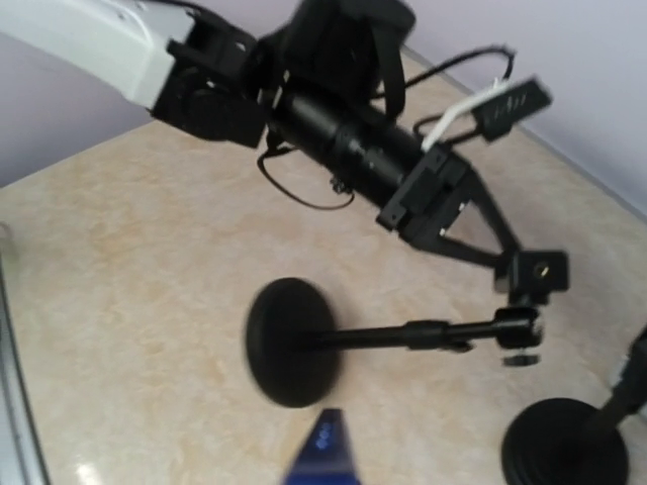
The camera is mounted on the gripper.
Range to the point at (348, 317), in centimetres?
51.6 centimetres or so.
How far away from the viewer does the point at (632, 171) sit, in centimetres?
Approximately 59.6 centimetres.
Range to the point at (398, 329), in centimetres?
That's 36.7 centimetres.
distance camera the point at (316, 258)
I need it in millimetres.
Approximately 570 millimetres.
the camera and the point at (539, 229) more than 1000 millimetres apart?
no
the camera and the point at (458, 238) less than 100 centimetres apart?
yes
